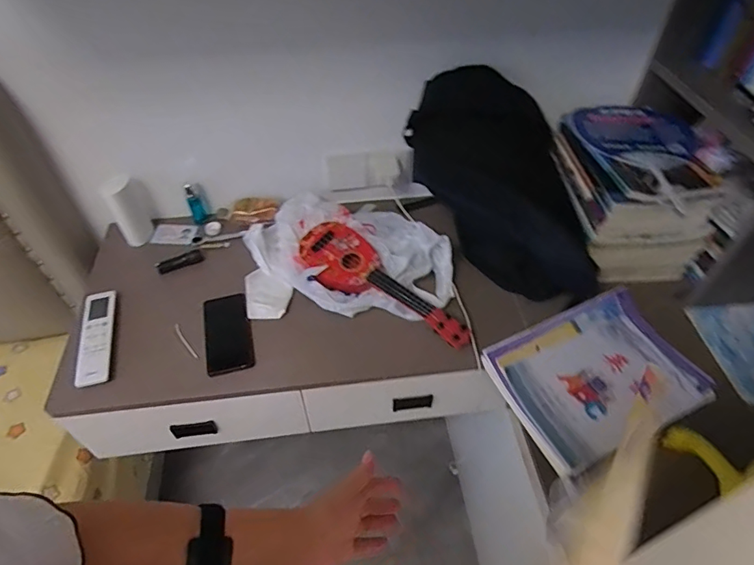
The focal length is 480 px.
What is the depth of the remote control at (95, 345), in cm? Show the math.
Edges: (99, 292), (91, 385)
Real size across the line of sight ≈ 16.1 cm
Apparent size = sqrt((99 - 91)^2 + (385 - 292)^2) = 93 px
Distance = focal length * real size / apparent size = 480 * 16.1 / 93 = 83.1 cm
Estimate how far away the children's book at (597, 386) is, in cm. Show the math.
Edges: (531, 437), (684, 355)
Real size across the line of sight ≈ 28.5 cm
Apparent size = sqrt((684 - 531)^2 + (437 - 355)^2) = 174 px
Distance = focal length * real size / apparent size = 480 * 28.5 / 174 = 78.6 cm
